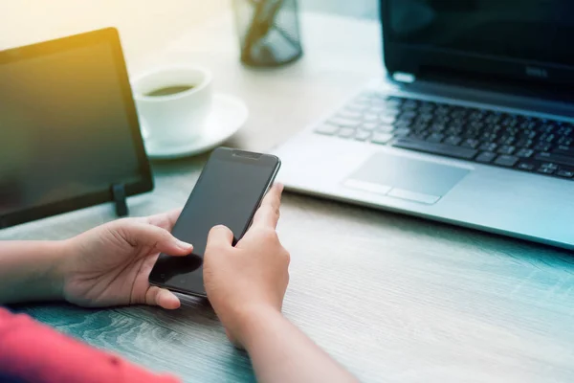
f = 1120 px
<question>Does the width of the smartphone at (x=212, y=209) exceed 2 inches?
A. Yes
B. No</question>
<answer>A</answer>
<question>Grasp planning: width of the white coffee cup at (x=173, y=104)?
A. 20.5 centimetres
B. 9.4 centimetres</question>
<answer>B</answer>
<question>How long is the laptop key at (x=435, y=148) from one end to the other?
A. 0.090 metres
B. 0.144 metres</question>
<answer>A</answer>
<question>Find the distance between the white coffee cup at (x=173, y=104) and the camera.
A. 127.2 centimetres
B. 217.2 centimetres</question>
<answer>A</answer>
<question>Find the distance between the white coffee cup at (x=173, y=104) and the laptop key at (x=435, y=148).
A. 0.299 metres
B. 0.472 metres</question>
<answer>A</answer>
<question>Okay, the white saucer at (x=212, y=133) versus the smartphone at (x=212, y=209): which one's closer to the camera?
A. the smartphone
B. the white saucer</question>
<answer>A</answer>
